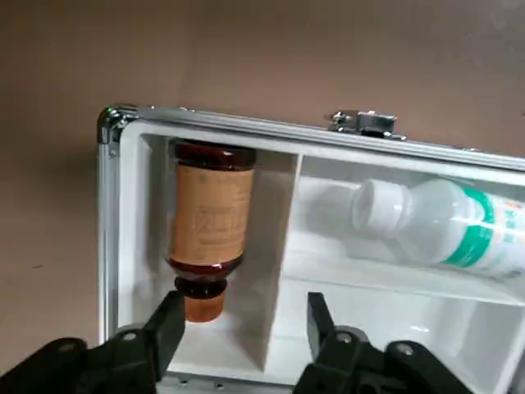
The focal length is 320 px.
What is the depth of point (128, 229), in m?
0.160
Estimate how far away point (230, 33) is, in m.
0.242
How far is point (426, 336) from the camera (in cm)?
21.9
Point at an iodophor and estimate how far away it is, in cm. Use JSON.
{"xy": [210, 216], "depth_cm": 15.3}
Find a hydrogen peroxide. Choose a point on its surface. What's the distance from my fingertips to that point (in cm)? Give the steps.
Where the fingertips would meet: pixel (247, 304), depth ≈ 15.6 cm
Hydrogen peroxide: pixel (448, 228), depth ≈ 15.4 cm
Forward = object depth - fingertip depth = 15.4 - 15.6 = -0.2 cm
Right of the fingertips ≈ 9.8 cm
Down from the fingertips ≈ -3.7 cm
Total distance = √(forward² + right² + down²) = √((-0.2)² + 9.8² + (-3.7)²) = 10.5 cm
